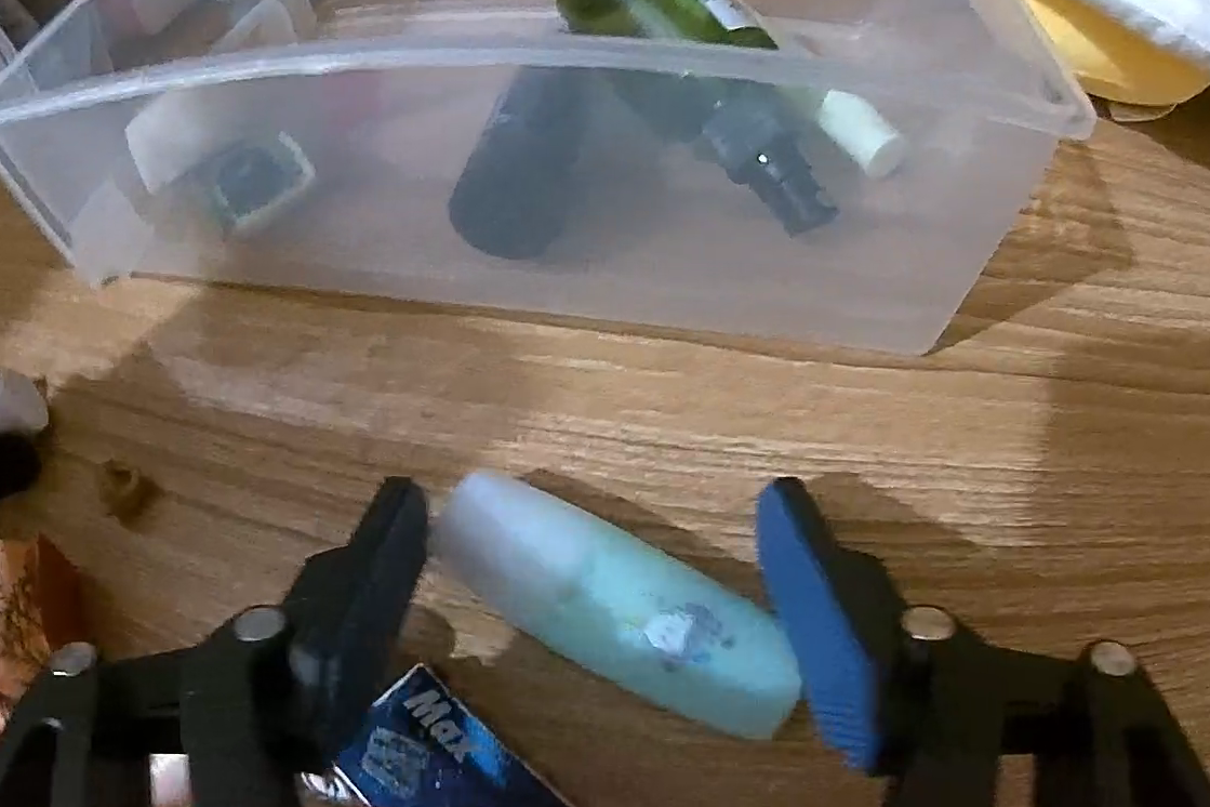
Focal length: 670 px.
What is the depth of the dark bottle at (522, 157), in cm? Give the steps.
Real size ≈ 1.8 cm
Endpoints: (477, 143), (575, 175)
Size in pixels = √((575 − 477)² + (175 − 143)²) = 103 px
Depth = focal length × real size / size in pixels = 670 × 1.8 / 103 = 11.7 cm
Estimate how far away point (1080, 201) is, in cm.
16.7
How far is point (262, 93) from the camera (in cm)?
10.7
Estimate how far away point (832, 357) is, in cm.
14.4
